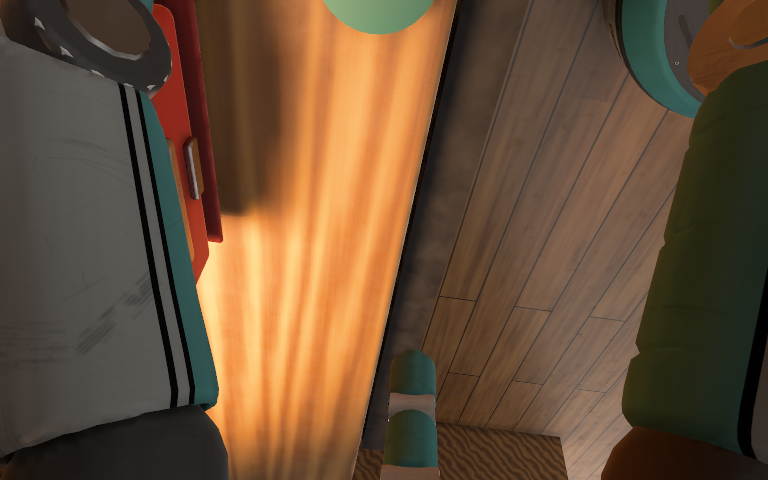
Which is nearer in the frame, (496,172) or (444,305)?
(496,172)

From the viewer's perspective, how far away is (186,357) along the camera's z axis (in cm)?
4.7

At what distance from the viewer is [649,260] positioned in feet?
5.362

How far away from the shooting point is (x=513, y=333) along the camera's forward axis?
1.942 metres

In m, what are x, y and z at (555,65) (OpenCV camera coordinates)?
(0.415, -0.422, 1.215)

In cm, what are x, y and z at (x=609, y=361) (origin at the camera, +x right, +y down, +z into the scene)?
(91.0, 49.0, 202.7)

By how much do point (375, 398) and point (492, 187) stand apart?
758 mm

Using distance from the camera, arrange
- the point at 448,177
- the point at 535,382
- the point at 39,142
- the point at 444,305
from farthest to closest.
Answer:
the point at 535,382 → the point at 444,305 → the point at 448,177 → the point at 39,142

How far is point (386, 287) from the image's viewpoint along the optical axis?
677 millimetres

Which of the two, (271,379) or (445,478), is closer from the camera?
(271,379)

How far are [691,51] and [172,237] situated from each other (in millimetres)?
64

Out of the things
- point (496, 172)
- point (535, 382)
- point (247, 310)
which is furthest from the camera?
point (535, 382)

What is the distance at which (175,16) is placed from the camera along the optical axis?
1.323 ft

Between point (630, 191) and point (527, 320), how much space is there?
2.102 ft

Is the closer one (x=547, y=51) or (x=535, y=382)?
(x=547, y=51)

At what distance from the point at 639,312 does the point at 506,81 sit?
1061mm

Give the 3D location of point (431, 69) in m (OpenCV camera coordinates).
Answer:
(0.044, -0.158, 0.466)

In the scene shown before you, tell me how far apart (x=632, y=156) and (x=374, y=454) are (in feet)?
5.538

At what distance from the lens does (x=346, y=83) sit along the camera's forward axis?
1.576ft

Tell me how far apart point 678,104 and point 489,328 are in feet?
3.656

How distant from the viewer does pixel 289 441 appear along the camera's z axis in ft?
3.332

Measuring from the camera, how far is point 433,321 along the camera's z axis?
1.923 m

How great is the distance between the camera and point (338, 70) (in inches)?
18.58
